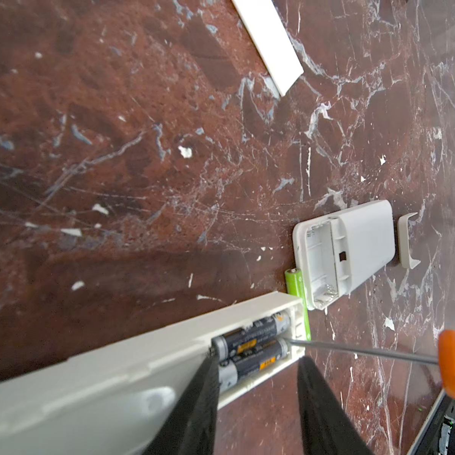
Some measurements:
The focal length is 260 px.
**If the long white plastic remote control at (90, 386) tows the lime-green cylindrical battery at (295, 281) behind it, which way is the pair heading in the image, right or left?**
left

**If the photo is cropped starting at the lower edge, would the lime-green cylindrical battery at (295, 281) be removed before the long white plastic remote control at (90, 386)?**
no

**If a finger tracing straight across the picture must touch the lime-green cylindrical battery at (295, 281) before the long white plastic remote control at (90, 386), does it start from the left or right?**
right

